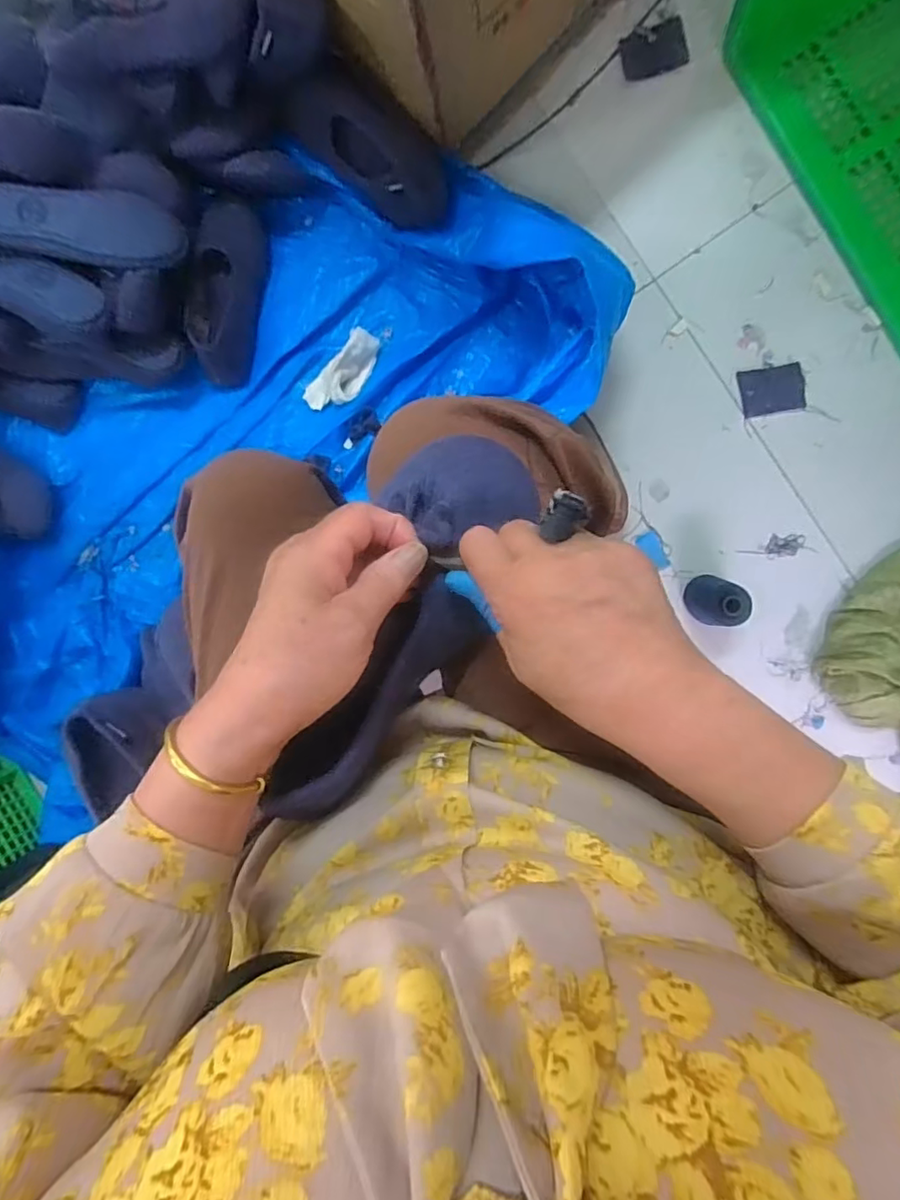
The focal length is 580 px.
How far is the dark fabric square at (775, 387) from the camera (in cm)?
76.9
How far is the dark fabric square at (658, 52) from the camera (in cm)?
75.9
